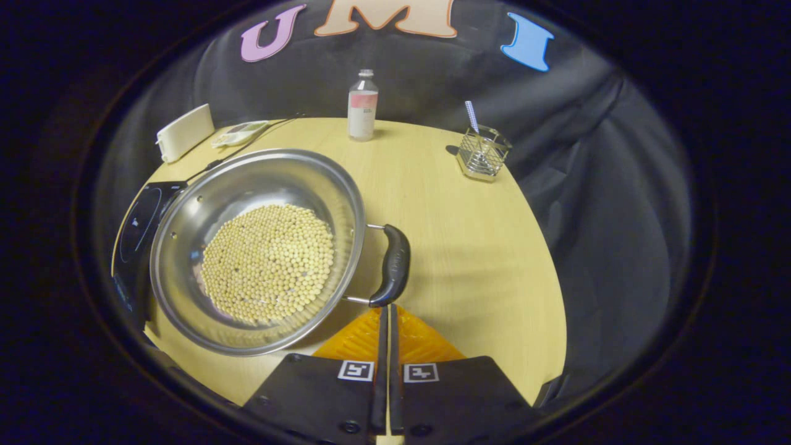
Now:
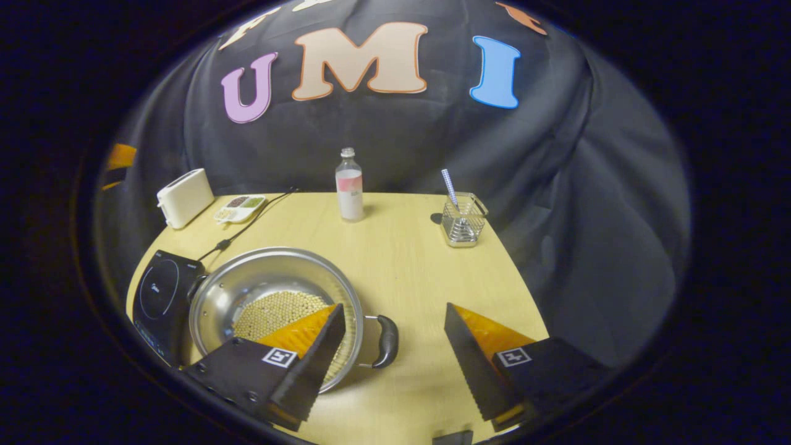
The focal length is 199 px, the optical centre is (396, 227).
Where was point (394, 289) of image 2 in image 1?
[400, 209]
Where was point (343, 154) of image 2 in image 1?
[361, 74]
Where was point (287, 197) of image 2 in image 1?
[291, 121]
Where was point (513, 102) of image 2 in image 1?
[543, 67]
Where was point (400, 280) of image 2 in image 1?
[407, 200]
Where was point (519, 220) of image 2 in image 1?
[533, 177]
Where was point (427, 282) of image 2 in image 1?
[438, 207]
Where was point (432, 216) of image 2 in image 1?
[448, 147]
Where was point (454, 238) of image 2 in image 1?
[471, 169]
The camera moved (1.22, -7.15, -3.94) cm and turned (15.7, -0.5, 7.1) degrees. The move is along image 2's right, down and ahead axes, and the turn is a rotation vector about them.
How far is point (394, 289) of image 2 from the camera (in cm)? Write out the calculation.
Match in image 1: (400, 209)
Lens distortion: too large to triangulate
Depth by eye ≈ 32.3 cm
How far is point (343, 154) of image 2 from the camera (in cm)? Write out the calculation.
Match in image 1: (361, 74)
Lens distortion: too large to triangulate
Depth by eye ≈ 40.3 cm
